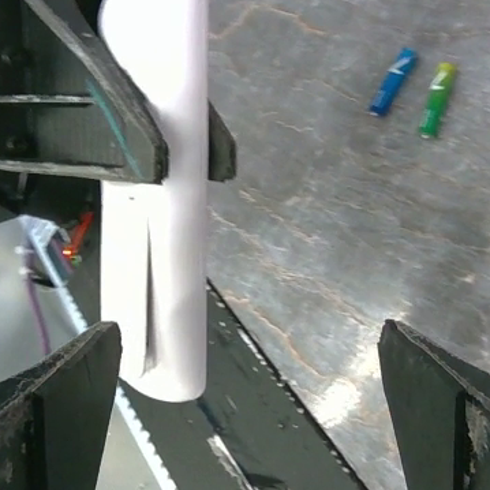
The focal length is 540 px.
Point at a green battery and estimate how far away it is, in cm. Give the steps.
Pixel: (441, 85)
Opposite edges: (426, 137), (448, 63)
Span in pixels = sqrt((448 - 426)^2 + (137 - 63)^2) = 77 px
True span ≈ 4.3 cm
Depth = focal length * true span / span in pixels = 540 * 4.3 / 77 = 30.2 cm
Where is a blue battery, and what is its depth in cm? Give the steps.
Pixel: (404, 62)
Opposite edges: (375, 113), (411, 51)
Span in pixels = sqrt((411 - 375)^2 + (113 - 51)^2) = 72 px
True span ≈ 4.2 cm
Depth = focal length * true span / span in pixels = 540 * 4.2 / 72 = 31.5 cm
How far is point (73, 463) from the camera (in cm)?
11.1
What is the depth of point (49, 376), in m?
0.103
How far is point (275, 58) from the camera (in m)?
0.389
